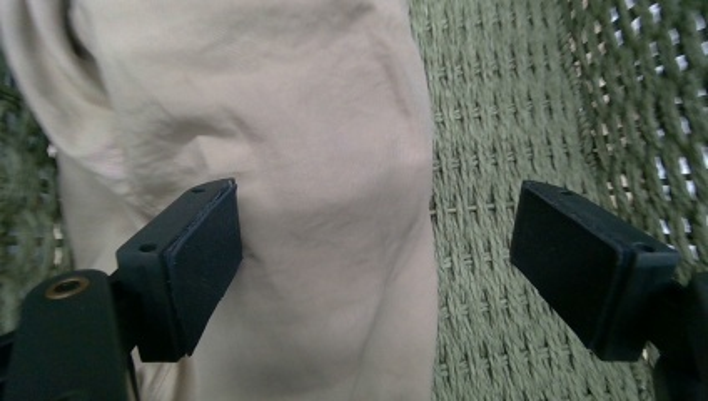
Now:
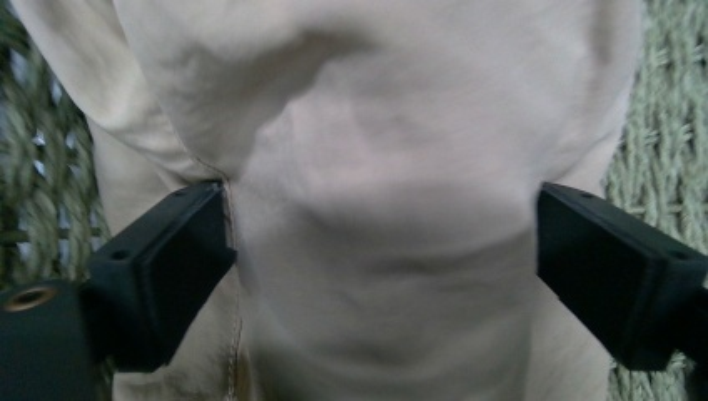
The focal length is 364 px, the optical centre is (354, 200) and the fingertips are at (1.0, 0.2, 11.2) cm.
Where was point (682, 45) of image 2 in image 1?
[466, 107]
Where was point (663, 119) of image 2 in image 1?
[461, 152]
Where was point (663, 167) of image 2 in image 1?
[464, 182]
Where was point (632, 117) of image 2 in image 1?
[443, 151]
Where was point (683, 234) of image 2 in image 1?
[479, 223]
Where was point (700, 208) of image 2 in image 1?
[486, 206]
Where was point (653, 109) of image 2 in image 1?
[455, 146]
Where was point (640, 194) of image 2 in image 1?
[453, 200]
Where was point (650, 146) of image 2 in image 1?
[456, 169]
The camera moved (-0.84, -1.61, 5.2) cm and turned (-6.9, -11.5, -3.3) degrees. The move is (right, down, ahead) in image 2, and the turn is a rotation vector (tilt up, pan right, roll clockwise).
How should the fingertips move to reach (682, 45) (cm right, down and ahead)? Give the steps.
Match in image 1: (466, 107)
Lens distortion: small
Corrected for the turn = (466, 107) rotated by (6.9, 11.5, 3.3) degrees = (567, 57)
Parallax in x = 567 − 682 = -115 px
Pixels from centre = 567 − 354 = 213 px
Depth = (focal length × move right − pixels from centre × move ahead) / parallax = (364 × (-0.84) − 213 × 5.2) / (-115) = (-305.76 − 1107.6) / (-115) = -1413.36 / (-115) = 12.3 cm
Right of the camera = (x − centre x) × depth / focal length = (682 − 354) × 12.3 / 364 = 11.1 cm
Down from the camera = (y − centre y) × depth / focal length = (45 − 200) × 12.3 / 364 = -5.2 cm
From the fingertips = (right, down, depth) − fingertips = (11.1, -5.2, 12.3) − (1.0, 0.2, 11.2) = (10.1, -5.4, 1.1) cm
Between the fingers? no
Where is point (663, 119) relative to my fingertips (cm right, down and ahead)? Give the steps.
Match in image 1: (461, 152)
Lens distortion: small
Corrected for the turn = (461, 152) rotated by (6.9, 11.5, 3.3) degrees = (555, 109)
Parallax in x = 555 − 663 = -108 px
Pixels from centre = 555 − 354 = 201 px
Depth = (focal length × move right − pixels from centre × move ahead) / parallax = (364 × (-0.84) − 201 × 5.2) / (-108) = (-305.76 − 1045.2) / (-108) = -1350.96 / (-108) = 12.5 cm
Right of the camera = (x − centre x) × depth / focal length = (663 − 354) × 12.5 / 364 = 10.6 cm
Down from the camera = (y − centre y) × depth / focal length = (119 − 200) × 12.5 / 364 = -2.8 cm
From the fingertips = (right, down, depth) − fingertips = (10.6, -2.8, 12.5) − (1.0, 0.2, 11.2) = (9.6, -3.0, 1.3) cm
Between the fingers? no
